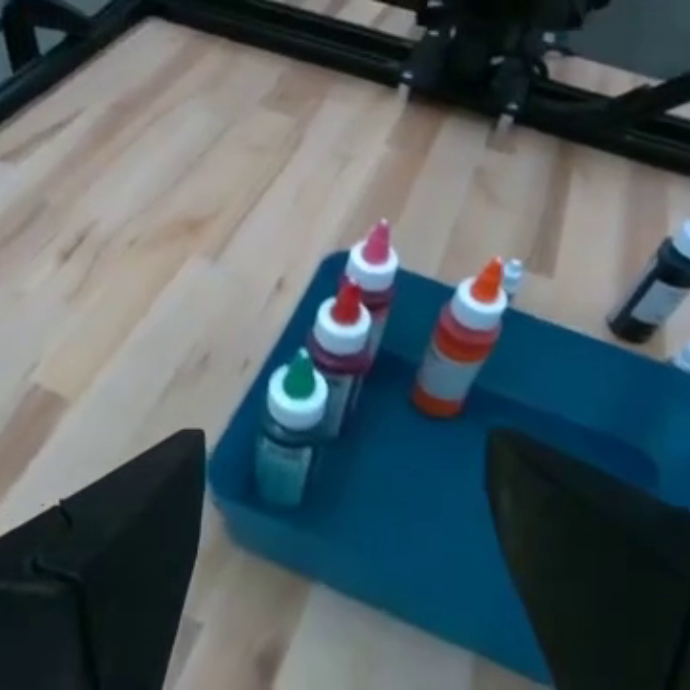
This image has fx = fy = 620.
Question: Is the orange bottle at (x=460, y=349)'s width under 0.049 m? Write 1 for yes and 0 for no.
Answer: 1

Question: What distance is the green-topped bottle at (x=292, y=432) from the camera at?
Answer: 0.293 m

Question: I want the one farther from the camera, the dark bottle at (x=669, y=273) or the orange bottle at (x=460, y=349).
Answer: the dark bottle

